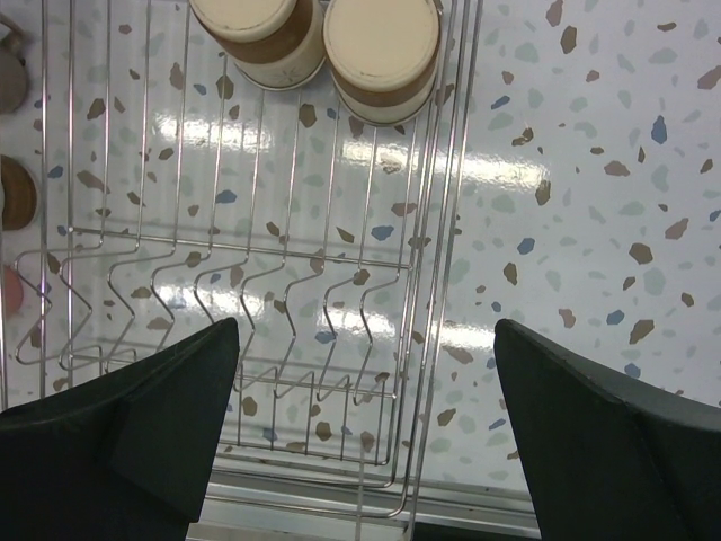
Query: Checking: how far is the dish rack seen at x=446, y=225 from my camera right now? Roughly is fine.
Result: Around 37 centimeters.
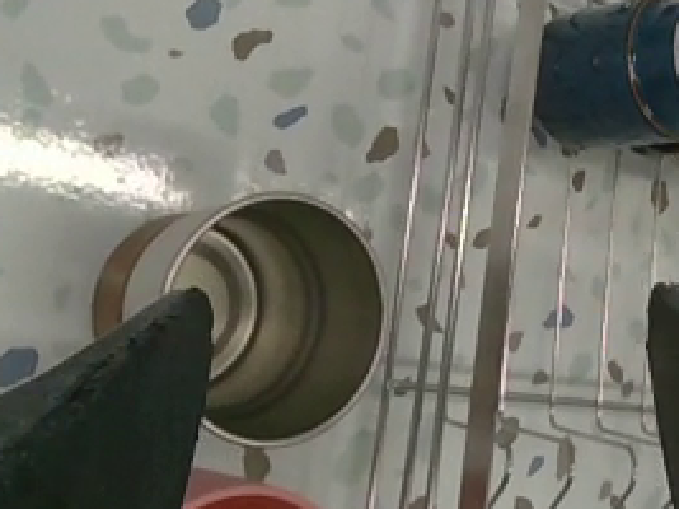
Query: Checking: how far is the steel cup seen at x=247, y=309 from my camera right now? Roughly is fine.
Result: Around 40 centimeters.
